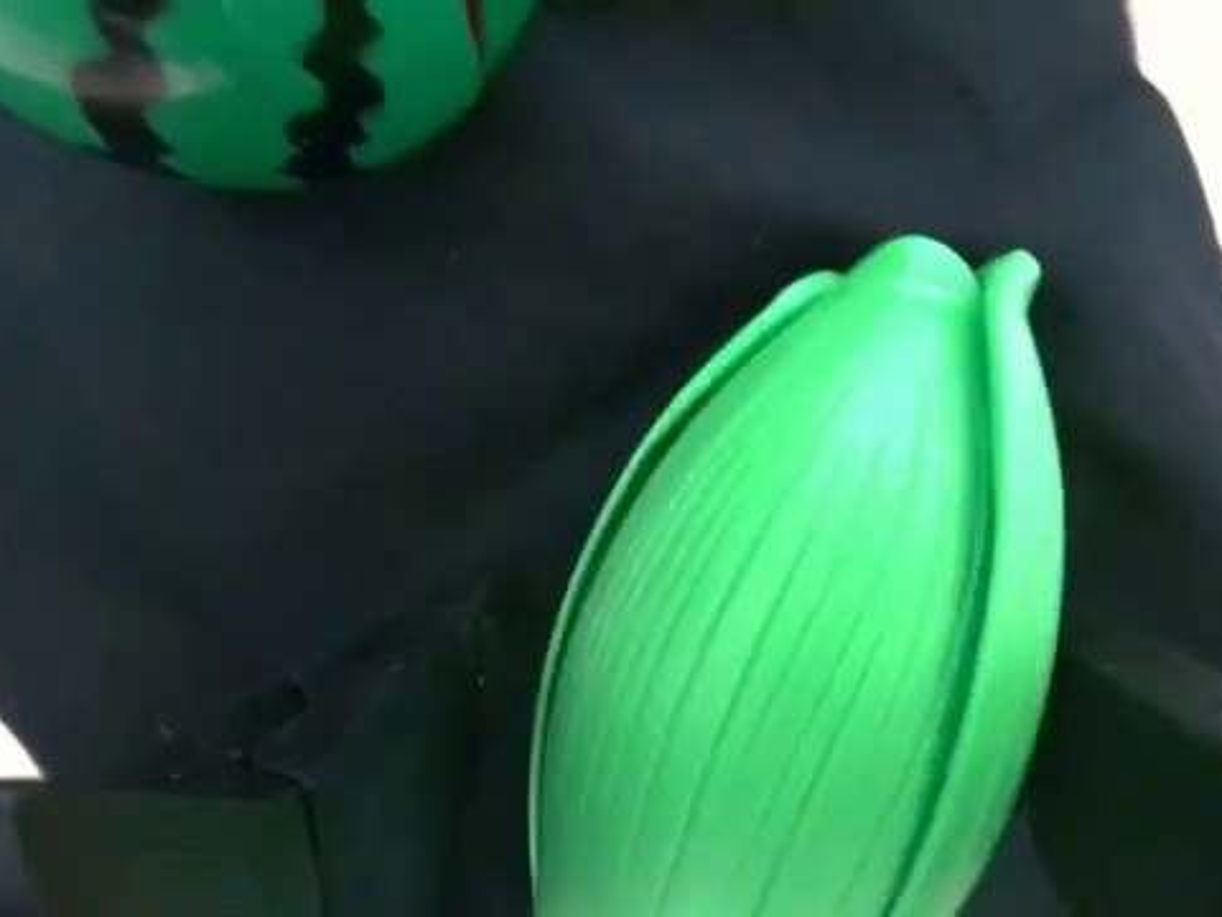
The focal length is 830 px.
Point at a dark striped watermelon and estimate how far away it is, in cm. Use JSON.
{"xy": [238, 92], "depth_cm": 6.9}
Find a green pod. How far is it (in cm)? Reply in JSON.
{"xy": [803, 658], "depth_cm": 8.2}
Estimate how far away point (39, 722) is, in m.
0.101
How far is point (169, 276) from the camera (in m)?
0.099
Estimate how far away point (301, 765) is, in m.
0.060
